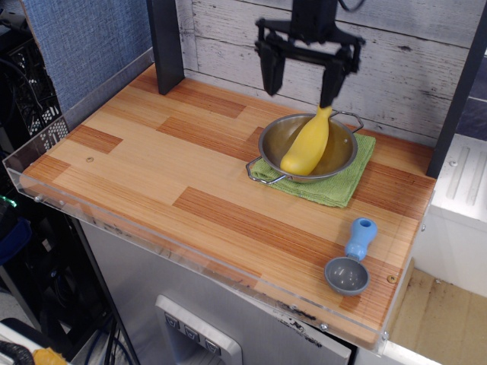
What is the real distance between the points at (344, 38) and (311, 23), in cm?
3.2
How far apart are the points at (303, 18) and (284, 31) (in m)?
0.02
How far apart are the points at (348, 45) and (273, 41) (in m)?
0.07
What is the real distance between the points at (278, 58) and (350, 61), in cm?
6.9
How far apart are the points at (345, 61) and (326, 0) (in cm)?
5.5
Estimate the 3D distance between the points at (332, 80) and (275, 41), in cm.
6.6
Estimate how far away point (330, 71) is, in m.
0.41
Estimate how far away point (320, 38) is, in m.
0.40
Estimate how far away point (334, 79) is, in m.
0.41
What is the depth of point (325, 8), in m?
0.39
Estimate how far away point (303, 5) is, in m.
0.39
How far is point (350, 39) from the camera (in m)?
0.40
